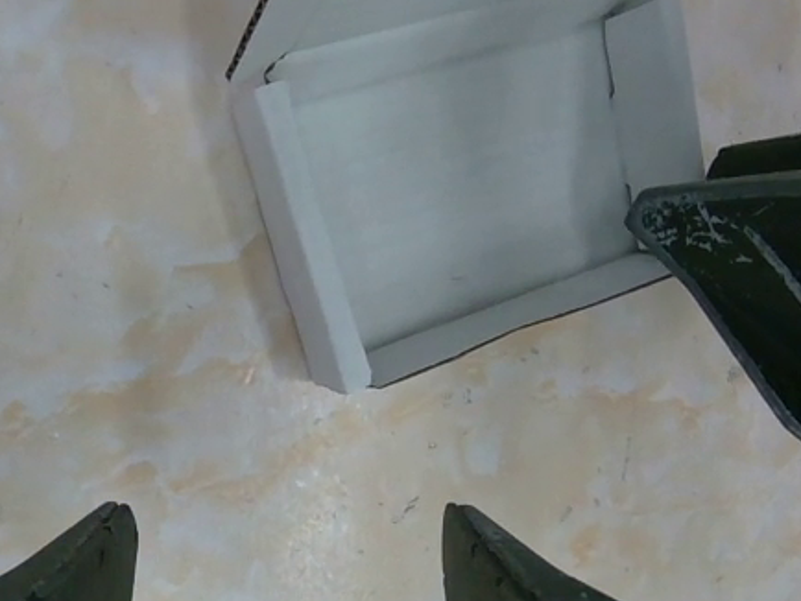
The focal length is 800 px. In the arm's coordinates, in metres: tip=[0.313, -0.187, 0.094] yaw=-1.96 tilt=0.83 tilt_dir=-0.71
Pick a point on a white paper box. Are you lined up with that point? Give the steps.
White paper box: at (471, 109)
Spot straight below the gripper: (192, 466)
Gap right in the picture ≈ 0.085 m
Gap up in the picture ≈ 0.105 m
Picture right, in the arm's axes = (cos(yaw), sin(yaw)) = (cos(-1.96), sin(-1.96)) = (-0.379, -0.925)
Picture up, in the arm's axes = (-sin(yaw), cos(yaw)) = (0.925, -0.379)
Move = gap right × picture right + gap up × picture up = 0.085 × (-0.379, -0.925) + 0.105 × (0.925, -0.379) = (0.065, -0.118) m
Target = tip + move = (0.313, -0.187) + (0.065, -0.118) = (0.378, -0.305) m
Length of the move = √(0.065² + (-0.118)²) = 0.135 m
Lined up (within 0.02 m)? 0.135 ≥ 0.02, so no
